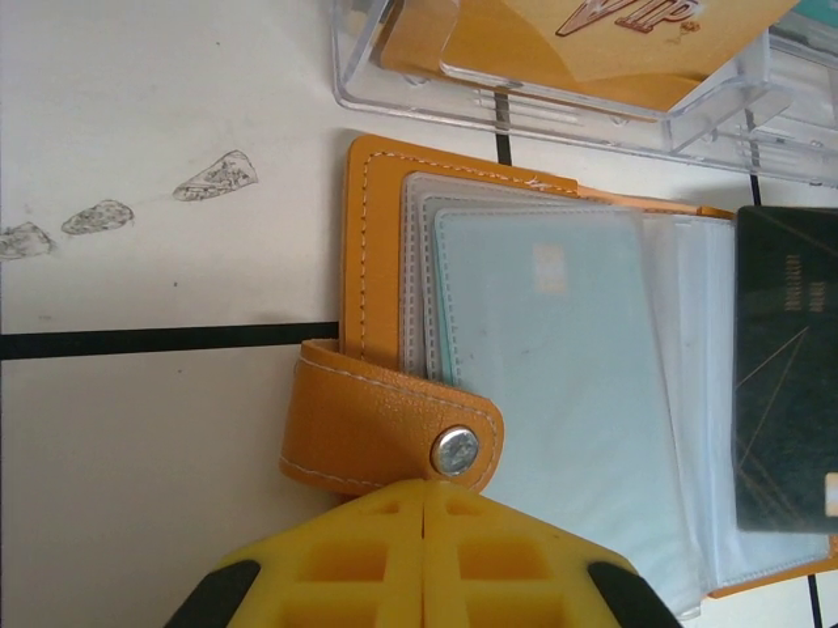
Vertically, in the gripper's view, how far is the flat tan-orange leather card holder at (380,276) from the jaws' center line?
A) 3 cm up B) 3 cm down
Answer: A
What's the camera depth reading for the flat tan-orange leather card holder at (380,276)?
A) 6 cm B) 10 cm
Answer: B
